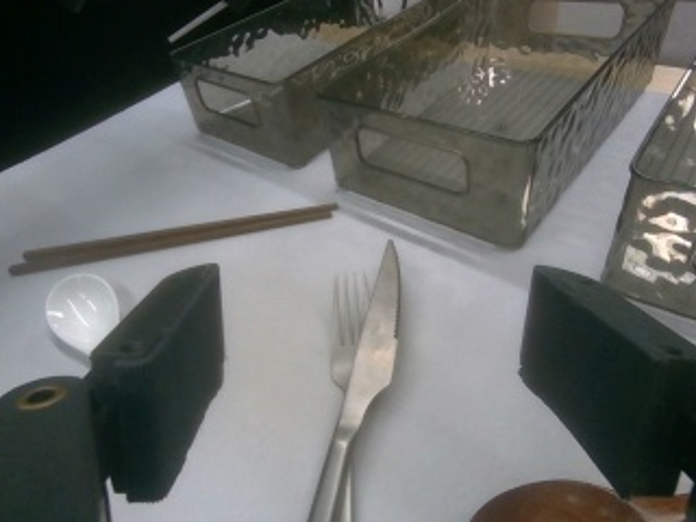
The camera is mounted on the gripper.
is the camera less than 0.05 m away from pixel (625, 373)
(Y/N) N
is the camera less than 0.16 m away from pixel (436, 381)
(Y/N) N
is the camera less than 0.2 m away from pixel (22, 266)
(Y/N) N
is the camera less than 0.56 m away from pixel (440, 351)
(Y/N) Y
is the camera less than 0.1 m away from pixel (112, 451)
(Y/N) Y
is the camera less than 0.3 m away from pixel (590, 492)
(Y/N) Y
